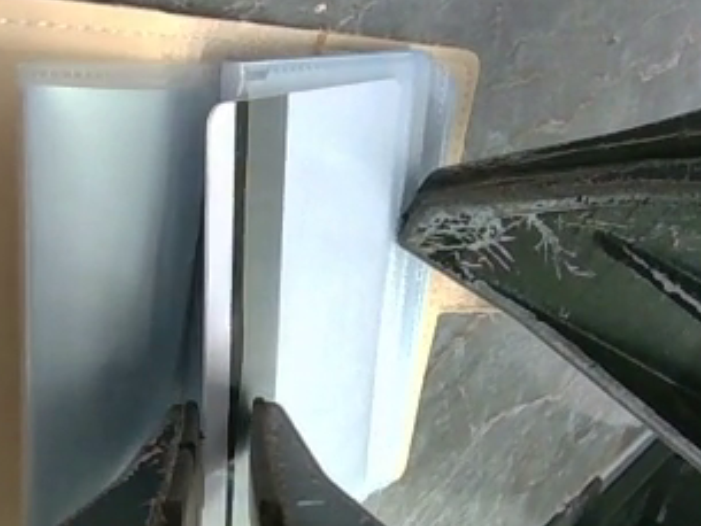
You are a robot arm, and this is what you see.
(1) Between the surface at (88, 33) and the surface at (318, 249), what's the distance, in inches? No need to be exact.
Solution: Straight-line distance, the surface at (88, 33) to the surface at (318, 249): 2 in.
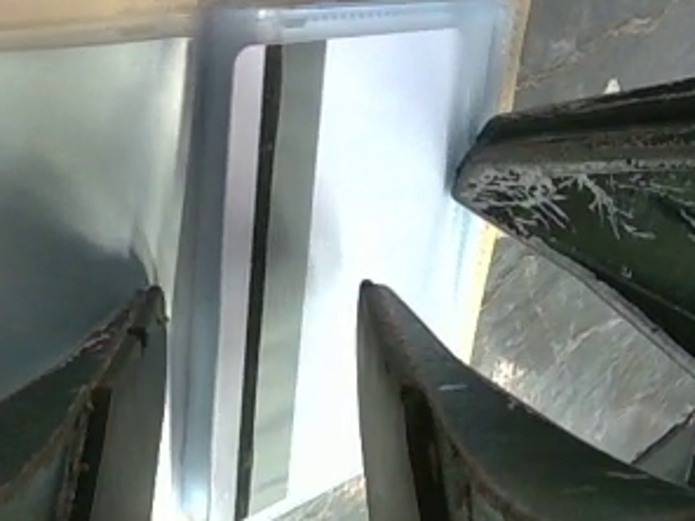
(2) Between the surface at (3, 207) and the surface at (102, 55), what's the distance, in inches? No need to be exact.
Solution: Straight-line distance, the surface at (3, 207) to the surface at (102, 55): 1 in.
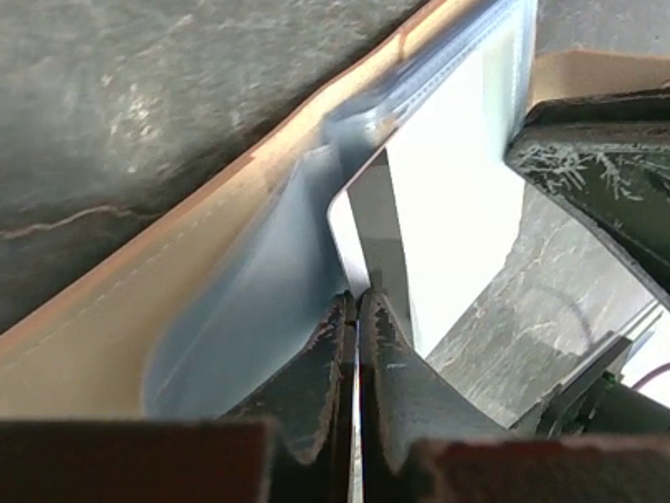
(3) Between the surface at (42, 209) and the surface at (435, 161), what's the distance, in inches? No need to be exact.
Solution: Straight-line distance, the surface at (42, 209) to the surface at (435, 161): 4 in.
